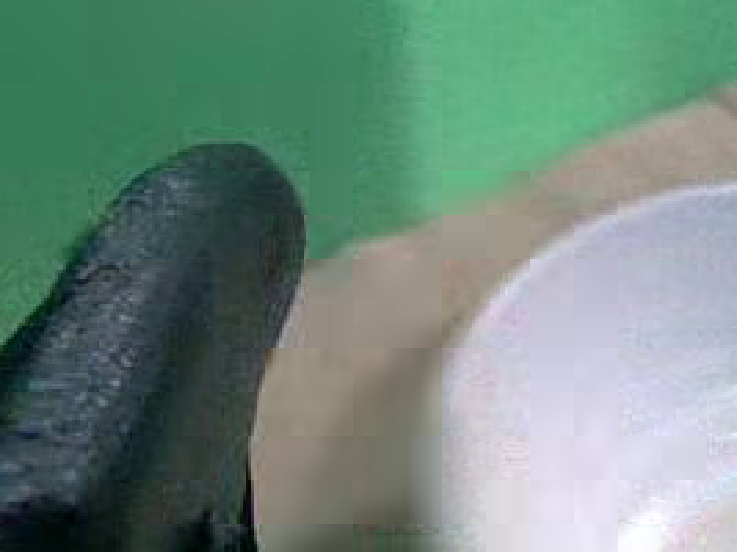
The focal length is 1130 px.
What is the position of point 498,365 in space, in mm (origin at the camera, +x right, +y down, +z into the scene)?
(27, 18, 239)

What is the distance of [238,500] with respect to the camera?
0.292ft

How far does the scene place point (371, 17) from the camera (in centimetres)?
32.1

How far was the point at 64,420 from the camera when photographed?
0.217 feet

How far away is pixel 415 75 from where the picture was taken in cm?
34.1

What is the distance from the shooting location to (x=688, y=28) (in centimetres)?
39.4

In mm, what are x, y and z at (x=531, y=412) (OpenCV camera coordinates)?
(34, 28, 242)

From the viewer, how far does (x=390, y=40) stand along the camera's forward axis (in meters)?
0.328

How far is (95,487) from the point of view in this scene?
63mm

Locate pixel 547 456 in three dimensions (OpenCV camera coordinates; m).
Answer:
(0.038, 0.037, 0.242)

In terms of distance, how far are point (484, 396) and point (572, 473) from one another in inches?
1.05

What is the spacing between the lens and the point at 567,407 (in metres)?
0.246

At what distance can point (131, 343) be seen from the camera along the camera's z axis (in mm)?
71

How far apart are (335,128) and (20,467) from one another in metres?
0.277
